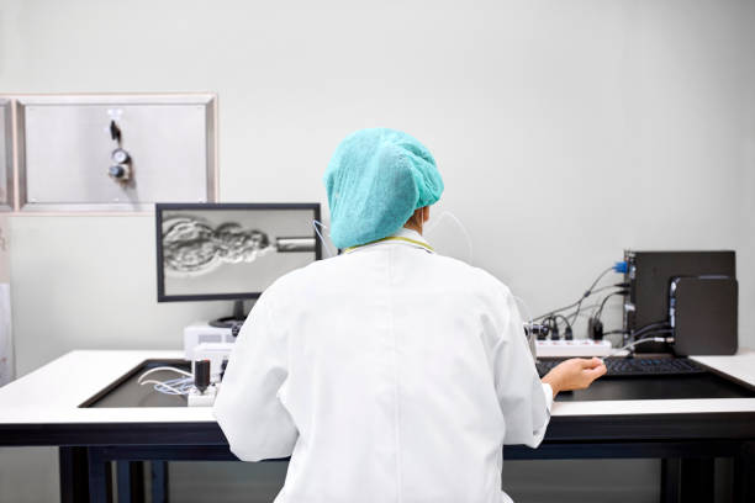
Q: What's the actual width across the green surgical cap @ column 378, row 185, in meters? No need to be exact.
A: 0.2 m
Q: Quick question, how long is the computer keyboard @ column 637, row 366, in meters? No need to be exact.
A: 0.4 m
Q: Could a parallel gripper set to 1 m close around the computer monitor @ column 231, row 248? (yes/no)
A: yes
Q: How far is the desktop computer tower @ column 659, row 282 from me, looking through this camera, in meters? No need to be exact.
A: 1.8 m
Q: Tell me the distance from the viewpoint to the computer monitor @ column 231, row 248. [meters] No need to be exact.
A: 1.8 m
